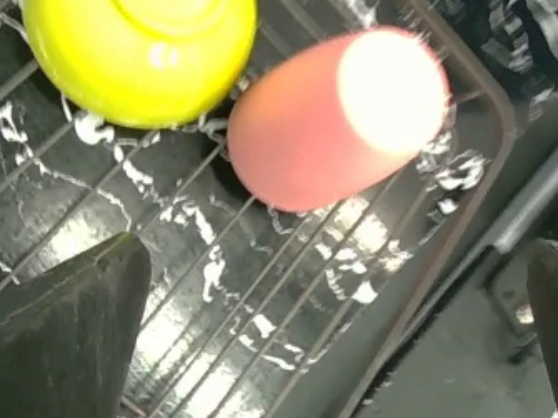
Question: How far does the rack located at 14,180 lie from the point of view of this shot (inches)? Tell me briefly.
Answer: Close to 12.9 in.

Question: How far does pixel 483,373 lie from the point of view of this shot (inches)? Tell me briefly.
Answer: Close to 16.5 in.

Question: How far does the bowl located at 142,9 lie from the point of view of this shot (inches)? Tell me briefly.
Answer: Close to 10.8 in.

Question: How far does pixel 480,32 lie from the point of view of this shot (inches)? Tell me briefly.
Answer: Close to 17.7 in.

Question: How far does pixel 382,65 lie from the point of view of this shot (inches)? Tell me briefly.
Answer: Close to 10.1 in.

